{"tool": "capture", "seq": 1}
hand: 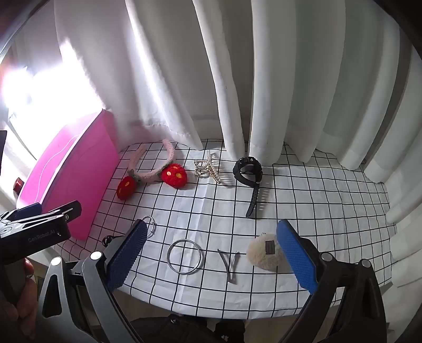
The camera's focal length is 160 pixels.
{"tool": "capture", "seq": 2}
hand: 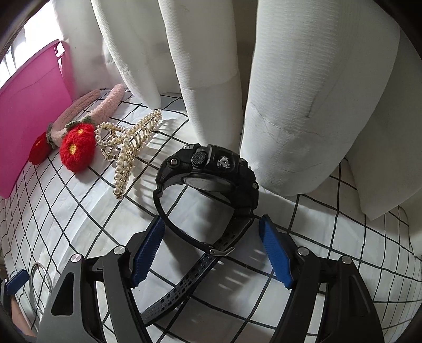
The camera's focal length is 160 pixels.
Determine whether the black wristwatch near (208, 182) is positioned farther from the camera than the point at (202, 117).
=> no
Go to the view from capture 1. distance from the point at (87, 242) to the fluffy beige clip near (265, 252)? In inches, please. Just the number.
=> 17.2
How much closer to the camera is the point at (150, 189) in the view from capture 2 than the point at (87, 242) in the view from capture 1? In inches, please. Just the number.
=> 7.1
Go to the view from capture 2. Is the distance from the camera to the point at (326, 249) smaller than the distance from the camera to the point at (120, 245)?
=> no
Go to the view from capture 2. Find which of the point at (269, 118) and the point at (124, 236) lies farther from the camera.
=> point at (124, 236)
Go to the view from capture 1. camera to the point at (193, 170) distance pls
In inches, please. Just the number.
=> 16.7
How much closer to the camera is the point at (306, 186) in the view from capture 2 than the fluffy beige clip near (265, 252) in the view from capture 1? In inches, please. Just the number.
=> 5.3
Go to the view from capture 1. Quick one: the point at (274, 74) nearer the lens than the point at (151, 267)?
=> yes
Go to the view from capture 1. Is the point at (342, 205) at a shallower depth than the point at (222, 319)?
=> no
